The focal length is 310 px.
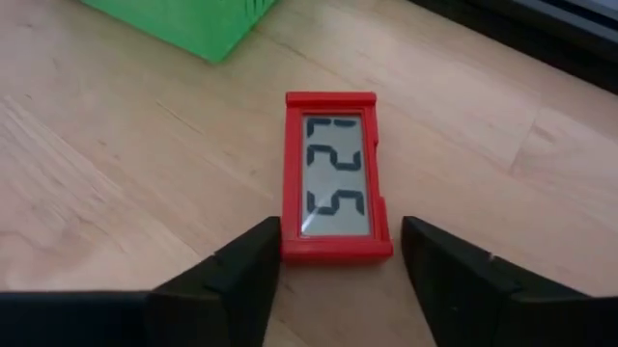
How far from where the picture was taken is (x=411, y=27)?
6.37 inches

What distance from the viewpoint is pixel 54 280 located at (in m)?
0.111

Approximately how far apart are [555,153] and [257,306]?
0.438 ft

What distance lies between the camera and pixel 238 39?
0.150m

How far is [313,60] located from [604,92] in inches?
5.32

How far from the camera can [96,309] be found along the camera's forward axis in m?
0.035

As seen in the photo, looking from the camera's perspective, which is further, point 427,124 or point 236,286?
point 427,124

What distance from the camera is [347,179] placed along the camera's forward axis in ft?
0.368

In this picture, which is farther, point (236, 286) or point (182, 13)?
point (182, 13)

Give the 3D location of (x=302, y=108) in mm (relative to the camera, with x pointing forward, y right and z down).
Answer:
(122, -3, -26)

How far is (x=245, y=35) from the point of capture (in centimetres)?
16.0

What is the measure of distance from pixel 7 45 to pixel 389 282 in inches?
8.54

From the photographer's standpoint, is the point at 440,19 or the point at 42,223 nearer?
the point at 42,223

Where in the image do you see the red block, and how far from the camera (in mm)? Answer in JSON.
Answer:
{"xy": [335, 173], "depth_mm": 113}

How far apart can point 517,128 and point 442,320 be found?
0.097 m

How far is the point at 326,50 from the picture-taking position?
0.511 feet

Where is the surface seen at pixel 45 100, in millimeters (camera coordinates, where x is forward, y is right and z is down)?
(145, -124, -35)

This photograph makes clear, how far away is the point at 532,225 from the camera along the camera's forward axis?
0.383 feet
